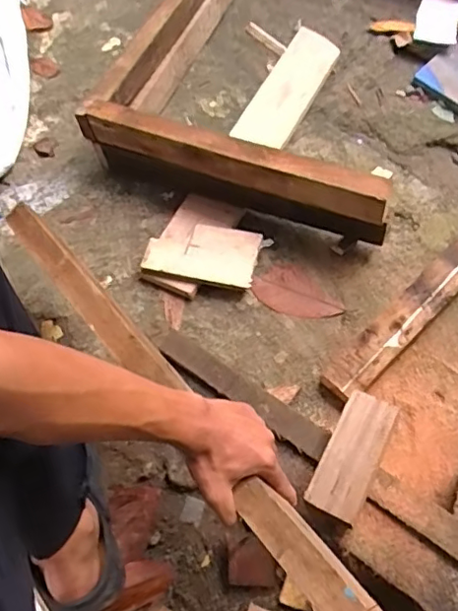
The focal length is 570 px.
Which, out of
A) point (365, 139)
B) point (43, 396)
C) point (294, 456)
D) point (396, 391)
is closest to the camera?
point (43, 396)

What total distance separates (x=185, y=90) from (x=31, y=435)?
0.914 metres

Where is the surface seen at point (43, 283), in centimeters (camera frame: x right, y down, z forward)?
(-29.9, -3.5, 93.4)

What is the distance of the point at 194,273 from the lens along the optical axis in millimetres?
903

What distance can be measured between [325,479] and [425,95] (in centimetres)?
78.9

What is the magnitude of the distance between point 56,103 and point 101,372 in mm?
884

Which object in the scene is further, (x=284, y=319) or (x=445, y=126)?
(x=445, y=126)

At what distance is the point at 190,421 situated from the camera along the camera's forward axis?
1.697ft

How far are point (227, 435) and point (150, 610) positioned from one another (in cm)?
32.0

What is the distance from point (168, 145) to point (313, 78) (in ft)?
1.193

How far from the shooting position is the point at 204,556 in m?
0.756

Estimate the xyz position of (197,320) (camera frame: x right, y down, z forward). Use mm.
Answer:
(-49, 25, 893)

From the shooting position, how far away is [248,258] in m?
0.895

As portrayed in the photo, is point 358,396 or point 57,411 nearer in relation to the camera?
point 57,411

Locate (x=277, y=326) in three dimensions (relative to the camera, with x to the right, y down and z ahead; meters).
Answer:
(0.075, 0.034, 0.877)

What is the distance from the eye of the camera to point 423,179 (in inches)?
39.68

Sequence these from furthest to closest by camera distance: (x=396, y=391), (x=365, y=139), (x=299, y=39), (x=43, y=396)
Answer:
1. (x=299, y=39)
2. (x=365, y=139)
3. (x=396, y=391)
4. (x=43, y=396)

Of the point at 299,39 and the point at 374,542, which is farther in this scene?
the point at 299,39

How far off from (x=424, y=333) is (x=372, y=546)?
13.59 inches

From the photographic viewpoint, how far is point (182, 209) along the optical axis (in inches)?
38.60

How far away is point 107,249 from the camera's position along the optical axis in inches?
38.17

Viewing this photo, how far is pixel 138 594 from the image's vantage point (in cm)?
73.0

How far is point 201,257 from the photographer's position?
912mm
